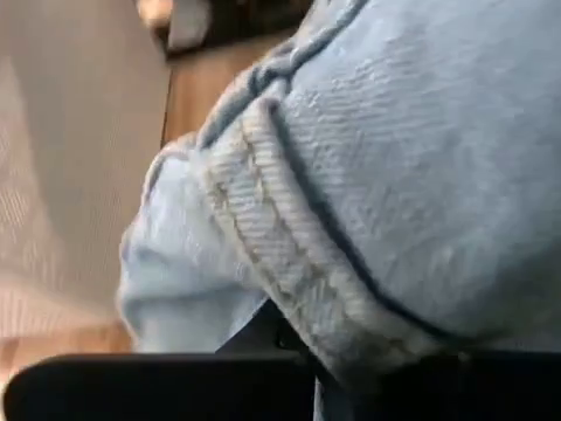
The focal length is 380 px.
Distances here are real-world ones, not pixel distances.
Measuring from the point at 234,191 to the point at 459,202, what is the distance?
0.047 meters

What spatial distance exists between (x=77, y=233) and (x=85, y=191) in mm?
32

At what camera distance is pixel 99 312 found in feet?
0.990

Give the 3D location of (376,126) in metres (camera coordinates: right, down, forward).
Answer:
(0.020, -0.017, 0.077)

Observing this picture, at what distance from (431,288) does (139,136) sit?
1.192 ft

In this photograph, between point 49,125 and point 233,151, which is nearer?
point 233,151

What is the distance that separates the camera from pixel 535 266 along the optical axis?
0.068 m

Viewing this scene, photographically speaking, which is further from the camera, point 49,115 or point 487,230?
point 49,115

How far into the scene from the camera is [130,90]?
0.370 metres

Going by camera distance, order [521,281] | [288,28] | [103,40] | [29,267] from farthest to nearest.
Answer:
[288,28] → [103,40] → [29,267] → [521,281]

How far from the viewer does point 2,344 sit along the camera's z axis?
35.1 centimetres

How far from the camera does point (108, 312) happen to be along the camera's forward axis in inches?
12.09

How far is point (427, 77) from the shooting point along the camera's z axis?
77mm

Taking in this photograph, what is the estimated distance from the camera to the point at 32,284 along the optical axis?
23.7 centimetres

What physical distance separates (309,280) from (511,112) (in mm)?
50

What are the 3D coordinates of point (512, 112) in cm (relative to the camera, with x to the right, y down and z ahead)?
(4.4, -1.9, 7.0)

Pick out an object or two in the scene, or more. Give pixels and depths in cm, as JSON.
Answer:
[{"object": "thick stitched hem", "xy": [302, 294], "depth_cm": 7.5}]

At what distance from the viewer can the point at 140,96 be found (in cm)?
39.2
